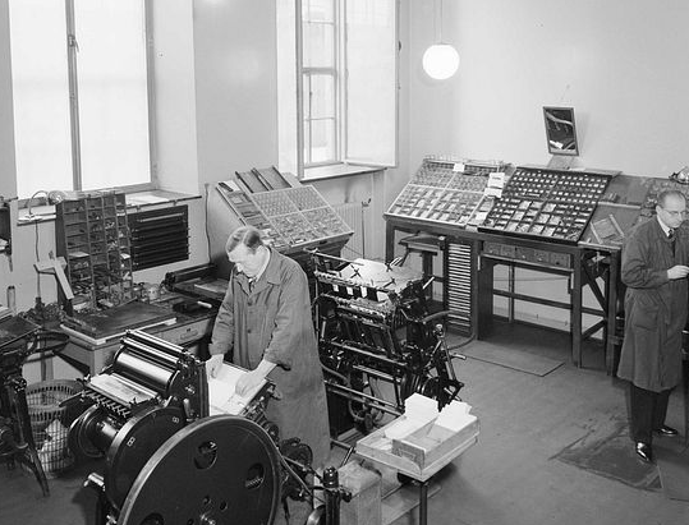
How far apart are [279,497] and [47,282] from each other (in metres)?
2.76

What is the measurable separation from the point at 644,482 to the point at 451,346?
2479 millimetres

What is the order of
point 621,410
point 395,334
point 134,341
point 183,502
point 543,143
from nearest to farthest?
point 183,502
point 134,341
point 395,334
point 621,410
point 543,143

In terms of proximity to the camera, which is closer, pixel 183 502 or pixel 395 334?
pixel 183 502

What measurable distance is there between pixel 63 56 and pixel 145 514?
397 centimetres

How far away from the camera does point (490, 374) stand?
21.6 ft

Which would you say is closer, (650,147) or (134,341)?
(134,341)

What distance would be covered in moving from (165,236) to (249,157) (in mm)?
995

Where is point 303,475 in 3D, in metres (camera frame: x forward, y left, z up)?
(3.74, 0.17, -0.88)

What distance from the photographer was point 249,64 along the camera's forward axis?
669cm

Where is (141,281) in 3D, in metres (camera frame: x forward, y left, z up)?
(6.15, 1.37, -0.13)

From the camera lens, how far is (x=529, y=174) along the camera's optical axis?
24.0ft

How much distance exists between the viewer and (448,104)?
807cm

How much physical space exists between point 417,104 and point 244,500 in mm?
5635

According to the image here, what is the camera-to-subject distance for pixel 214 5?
6376 mm

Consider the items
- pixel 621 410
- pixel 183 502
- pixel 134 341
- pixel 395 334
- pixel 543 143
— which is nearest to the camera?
pixel 183 502

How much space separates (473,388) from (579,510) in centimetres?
175

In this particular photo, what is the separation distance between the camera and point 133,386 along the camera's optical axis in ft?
11.4

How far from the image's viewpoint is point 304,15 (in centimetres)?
774

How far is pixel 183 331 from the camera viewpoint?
5332mm

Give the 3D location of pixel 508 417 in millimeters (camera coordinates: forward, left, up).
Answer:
(5819, -1049, -992)

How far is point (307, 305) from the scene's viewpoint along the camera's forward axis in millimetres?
4359
